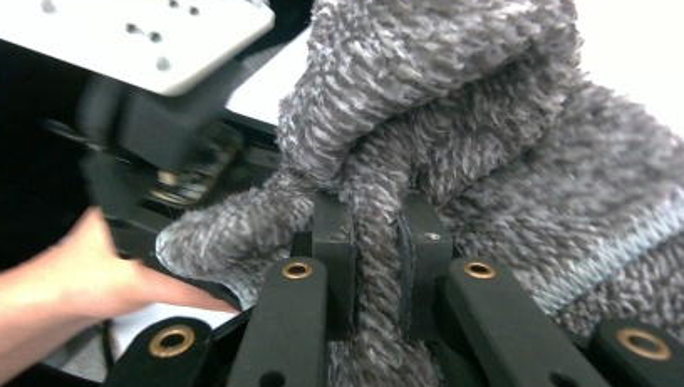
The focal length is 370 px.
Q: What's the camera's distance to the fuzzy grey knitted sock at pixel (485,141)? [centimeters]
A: 9.3 centimeters
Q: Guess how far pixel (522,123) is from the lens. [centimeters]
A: 9.0 centimeters
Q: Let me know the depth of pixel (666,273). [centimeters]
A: 8.8 centimeters
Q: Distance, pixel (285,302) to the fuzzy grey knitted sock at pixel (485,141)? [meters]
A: 0.064 meters
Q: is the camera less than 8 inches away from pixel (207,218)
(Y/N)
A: Y
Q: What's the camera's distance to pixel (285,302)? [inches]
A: 2.5 inches
